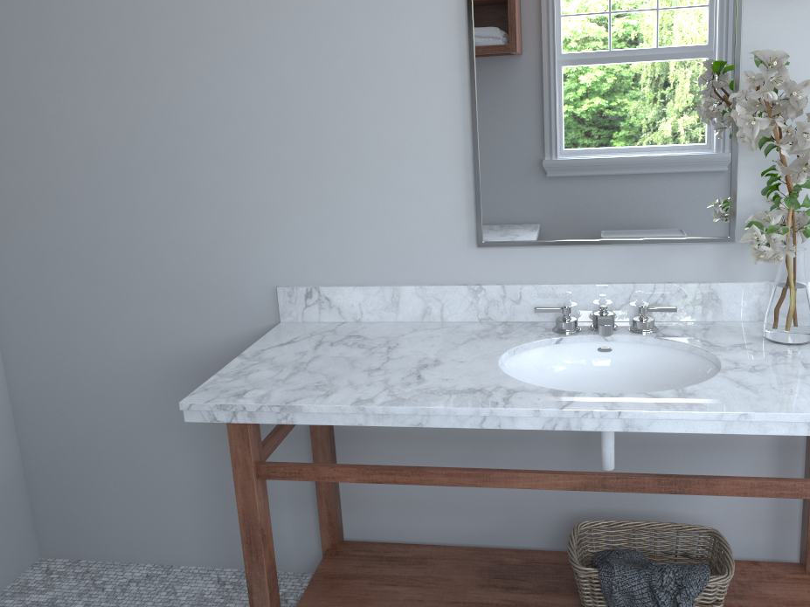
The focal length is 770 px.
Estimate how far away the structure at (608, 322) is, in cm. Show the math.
Opposite edges: (535, 312), (677, 310)
Real size: about 38.5 cm
Apparent size = sqrt((677 - 535)^2 + (312 - 310)^2) = 142 px
Distance = focal length * real size / apparent size = 770 * 38.5 / 142 = 208.8 cm
